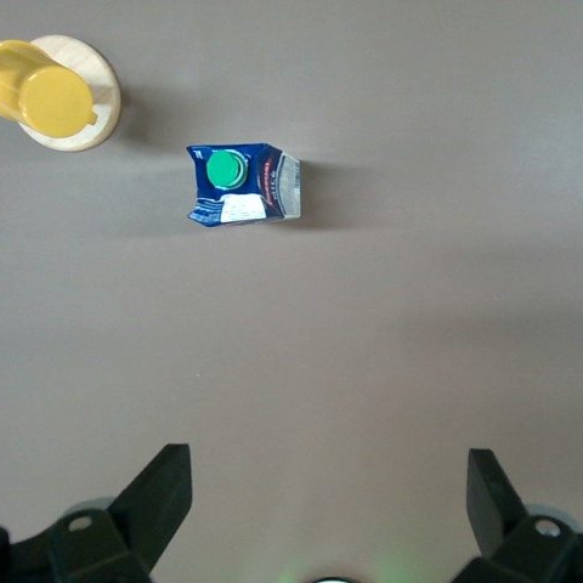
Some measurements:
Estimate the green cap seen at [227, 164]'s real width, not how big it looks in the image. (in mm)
33
